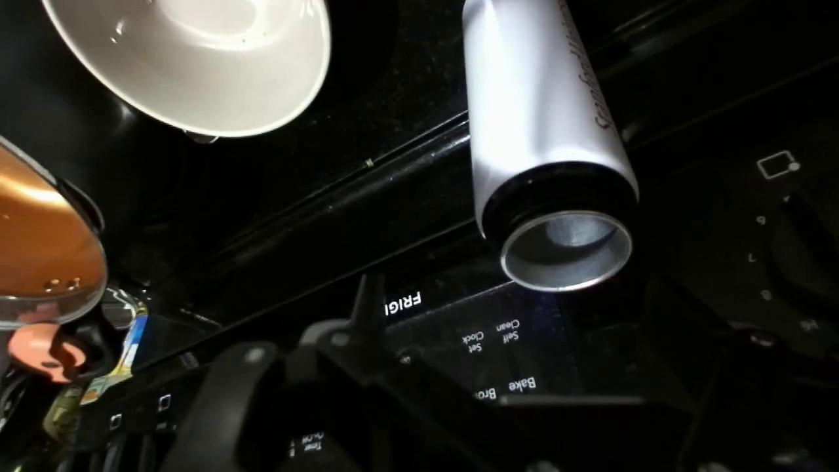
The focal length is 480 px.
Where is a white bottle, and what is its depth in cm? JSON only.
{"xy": [554, 182], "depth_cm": 19.5}
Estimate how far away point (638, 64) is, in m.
0.357
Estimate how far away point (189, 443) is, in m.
0.082
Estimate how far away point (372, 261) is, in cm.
41.3
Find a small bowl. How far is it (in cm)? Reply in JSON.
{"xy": [217, 63], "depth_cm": 35.0}
